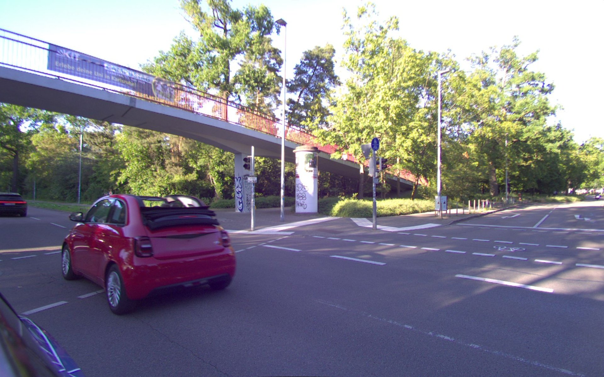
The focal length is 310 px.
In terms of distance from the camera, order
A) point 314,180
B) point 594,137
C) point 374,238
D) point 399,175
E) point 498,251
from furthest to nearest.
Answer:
1. point 594,137
2. point 399,175
3. point 314,180
4. point 374,238
5. point 498,251

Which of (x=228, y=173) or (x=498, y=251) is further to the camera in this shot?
(x=228, y=173)

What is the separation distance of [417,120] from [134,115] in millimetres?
15425

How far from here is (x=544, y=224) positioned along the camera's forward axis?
1498 cm

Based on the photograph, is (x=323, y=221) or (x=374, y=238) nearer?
(x=374, y=238)

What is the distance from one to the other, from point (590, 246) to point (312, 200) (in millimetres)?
12183

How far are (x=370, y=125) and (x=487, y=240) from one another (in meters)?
11.7

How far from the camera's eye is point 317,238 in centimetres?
1138

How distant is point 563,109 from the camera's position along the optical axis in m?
41.0

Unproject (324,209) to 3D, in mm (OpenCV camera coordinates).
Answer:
(1758, 1348, 20059)

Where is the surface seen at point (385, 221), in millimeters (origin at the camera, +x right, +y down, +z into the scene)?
(4564, 1741, 16203)

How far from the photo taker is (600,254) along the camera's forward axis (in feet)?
26.0

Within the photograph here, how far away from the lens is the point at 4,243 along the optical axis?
30.7ft

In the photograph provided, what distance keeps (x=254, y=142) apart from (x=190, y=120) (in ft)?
16.7

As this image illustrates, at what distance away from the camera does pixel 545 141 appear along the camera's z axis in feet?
141

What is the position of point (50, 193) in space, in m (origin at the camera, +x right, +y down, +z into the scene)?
(-40.49, 0.96, 51.44)

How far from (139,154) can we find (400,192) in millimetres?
25723

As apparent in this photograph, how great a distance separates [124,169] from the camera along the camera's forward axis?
102ft

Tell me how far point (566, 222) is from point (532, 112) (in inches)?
1325

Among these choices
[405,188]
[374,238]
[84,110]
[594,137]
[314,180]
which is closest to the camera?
[374,238]

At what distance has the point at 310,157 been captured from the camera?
1864 cm

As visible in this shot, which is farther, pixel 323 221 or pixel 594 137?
pixel 594 137

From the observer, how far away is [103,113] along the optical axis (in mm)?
14195
